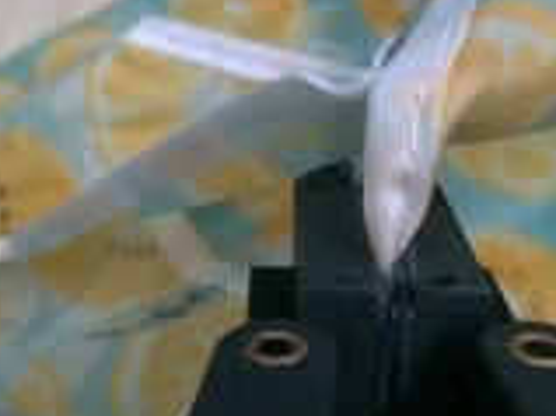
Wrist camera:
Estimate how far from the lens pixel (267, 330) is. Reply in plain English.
In this image, the depth of pixel (267, 330) is roughly 3.0 inches.
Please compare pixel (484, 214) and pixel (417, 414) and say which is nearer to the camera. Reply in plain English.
Of pixel (484, 214) and pixel (417, 414), the camera is closer to pixel (417, 414).
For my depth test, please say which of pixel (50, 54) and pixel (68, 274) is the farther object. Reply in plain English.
From the camera's viewpoint, the farther of pixel (50, 54) and pixel (68, 274) is pixel (50, 54).
